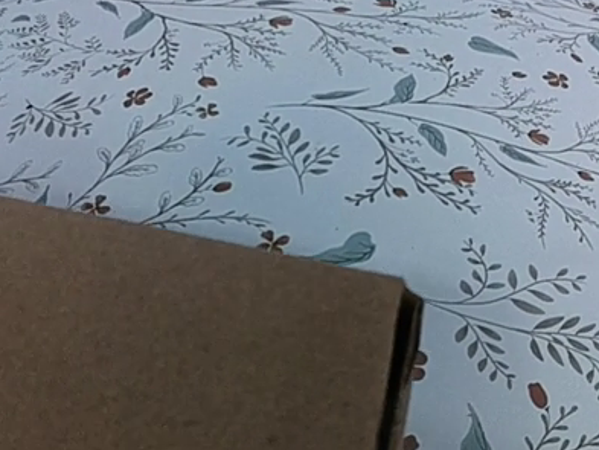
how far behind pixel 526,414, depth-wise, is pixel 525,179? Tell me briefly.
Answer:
Around 7 cm, I think.
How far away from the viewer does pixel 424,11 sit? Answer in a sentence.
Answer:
It's roughly 32 cm from the lens.
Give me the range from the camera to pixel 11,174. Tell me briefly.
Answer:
Roughly 24 cm.
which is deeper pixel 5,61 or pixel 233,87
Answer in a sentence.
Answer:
Pixel 5,61 sits farther back.
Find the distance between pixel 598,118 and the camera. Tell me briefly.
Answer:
About 25 cm from the camera.
